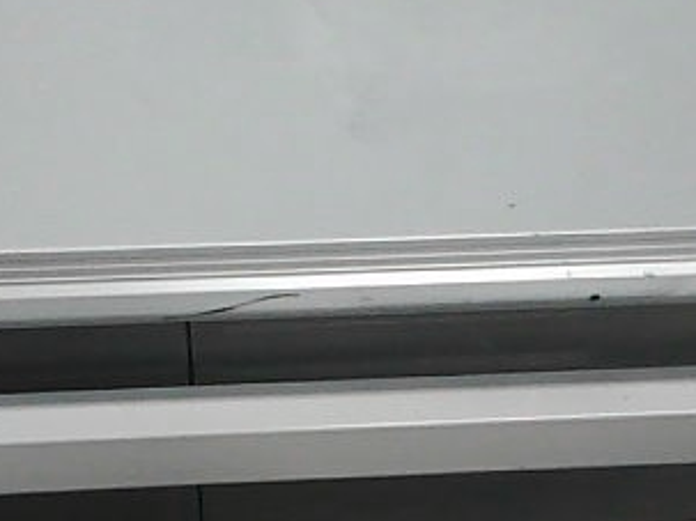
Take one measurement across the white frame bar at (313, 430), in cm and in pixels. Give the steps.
Real size: about 2.6 cm
Edge pixels: (312, 383), (316, 479)
Size in the image = sqrt((316 - 312)^2 + (479 - 383)^2) = 96 px
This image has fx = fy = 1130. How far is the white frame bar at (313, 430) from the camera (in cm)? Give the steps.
Distance = focal length * real size / size in the image = 1130 * 2.6 / 96 = 30.6 cm
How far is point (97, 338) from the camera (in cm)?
28.6
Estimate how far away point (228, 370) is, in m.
0.304
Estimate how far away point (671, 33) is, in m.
0.247
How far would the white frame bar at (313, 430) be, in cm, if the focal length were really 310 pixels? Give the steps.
Distance = focal length * real size / size in the image = 310 * 2.6 / 96 = 8.4 cm
